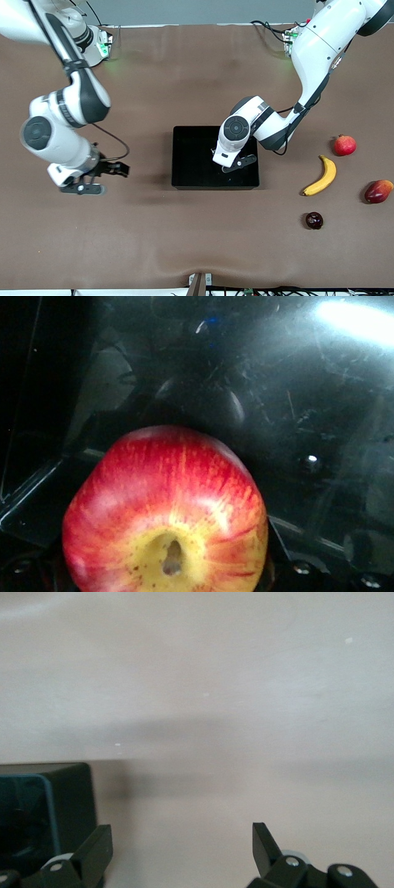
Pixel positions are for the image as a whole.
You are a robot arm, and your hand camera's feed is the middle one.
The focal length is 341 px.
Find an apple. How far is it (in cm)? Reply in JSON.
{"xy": [166, 526], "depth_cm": 10.9}
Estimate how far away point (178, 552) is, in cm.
11.6
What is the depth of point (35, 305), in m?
0.155
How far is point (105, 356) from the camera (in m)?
0.162
